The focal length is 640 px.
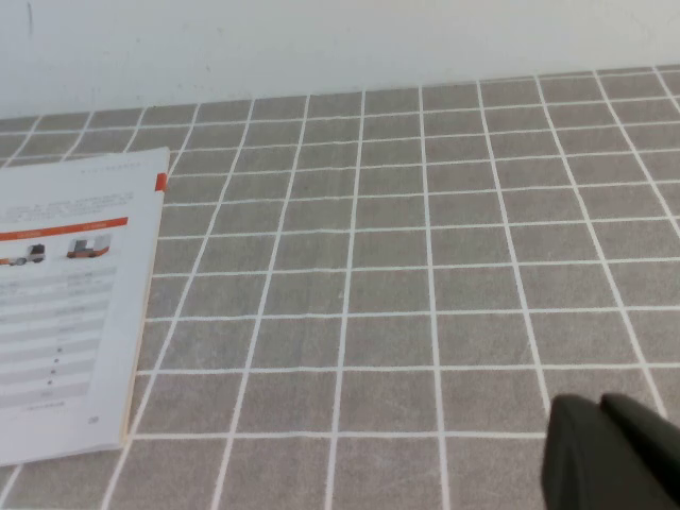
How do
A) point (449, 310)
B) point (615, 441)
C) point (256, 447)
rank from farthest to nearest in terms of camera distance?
point (449, 310), point (256, 447), point (615, 441)

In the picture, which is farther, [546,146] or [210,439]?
[546,146]

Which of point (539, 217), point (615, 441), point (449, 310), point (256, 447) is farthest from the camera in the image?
point (539, 217)

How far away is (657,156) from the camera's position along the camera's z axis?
442mm

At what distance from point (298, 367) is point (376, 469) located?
0.234 ft

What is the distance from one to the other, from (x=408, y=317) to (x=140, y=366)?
0.145 m

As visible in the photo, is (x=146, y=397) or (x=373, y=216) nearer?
(x=146, y=397)

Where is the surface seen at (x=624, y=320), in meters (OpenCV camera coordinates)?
(0.147, 0.026, 0.333)

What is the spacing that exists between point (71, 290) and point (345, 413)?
19.3 centimetres

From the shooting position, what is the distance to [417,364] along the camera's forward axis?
1.062ft

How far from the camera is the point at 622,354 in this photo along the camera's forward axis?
1.040 feet

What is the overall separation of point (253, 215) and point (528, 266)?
0.601ft

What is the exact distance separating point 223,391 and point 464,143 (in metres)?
0.268

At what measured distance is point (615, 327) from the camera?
33.0 cm

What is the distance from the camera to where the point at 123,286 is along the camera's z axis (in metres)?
0.390

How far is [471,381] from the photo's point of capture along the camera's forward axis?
31.2cm

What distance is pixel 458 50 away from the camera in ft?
1.757

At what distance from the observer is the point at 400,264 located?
384 mm

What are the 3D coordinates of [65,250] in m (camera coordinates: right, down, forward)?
(-0.178, -0.012, 0.423)

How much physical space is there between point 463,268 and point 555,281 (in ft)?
0.165

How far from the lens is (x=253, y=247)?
0.411 metres

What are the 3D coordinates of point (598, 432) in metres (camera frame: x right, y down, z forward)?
(0.039, 0.025, 0.098)
